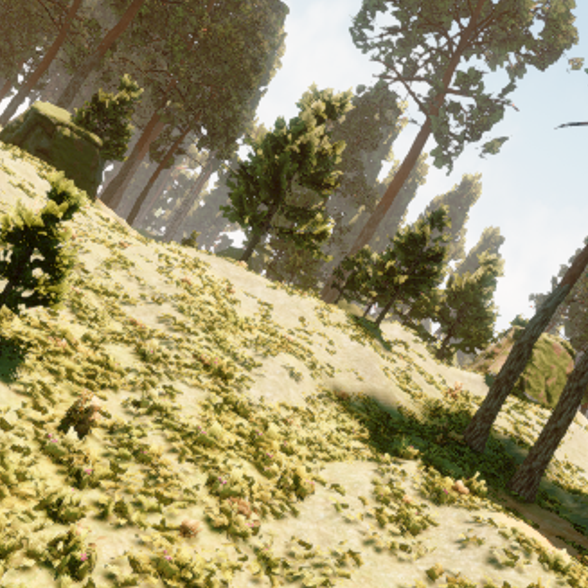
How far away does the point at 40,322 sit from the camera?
14123 mm

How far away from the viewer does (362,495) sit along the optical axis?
11.5 m

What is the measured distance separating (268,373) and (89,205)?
12.7 metres

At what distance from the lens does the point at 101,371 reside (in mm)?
12886

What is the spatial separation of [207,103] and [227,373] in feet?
142

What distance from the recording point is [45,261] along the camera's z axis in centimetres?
1138

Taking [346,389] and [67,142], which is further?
[67,142]

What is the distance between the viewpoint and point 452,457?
14.8 metres

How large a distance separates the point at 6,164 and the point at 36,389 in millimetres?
14028

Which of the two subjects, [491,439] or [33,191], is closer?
[491,439]

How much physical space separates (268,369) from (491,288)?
28257 millimetres

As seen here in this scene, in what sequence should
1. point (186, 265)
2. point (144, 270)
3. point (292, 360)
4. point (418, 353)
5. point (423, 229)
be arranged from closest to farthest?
point (292, 360)
point (144, 270)
point (186, 265)
point (423, 229)
point (418, 353)

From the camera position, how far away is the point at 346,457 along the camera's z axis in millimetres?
13441

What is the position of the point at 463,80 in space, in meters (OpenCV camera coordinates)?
(16.47, -20.09, 56.29)

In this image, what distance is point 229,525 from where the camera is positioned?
9549mm

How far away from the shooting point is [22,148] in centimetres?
2838

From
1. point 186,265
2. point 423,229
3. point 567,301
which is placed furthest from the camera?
point 567,301

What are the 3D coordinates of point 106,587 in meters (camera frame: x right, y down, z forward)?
(-2.51, 4.02, 7.70)

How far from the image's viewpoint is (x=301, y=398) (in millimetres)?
15969

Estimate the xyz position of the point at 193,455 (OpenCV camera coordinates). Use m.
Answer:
(-1.88, 3.16, 10.97)

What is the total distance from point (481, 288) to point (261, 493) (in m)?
33.2

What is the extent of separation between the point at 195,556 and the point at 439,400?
1507 cm
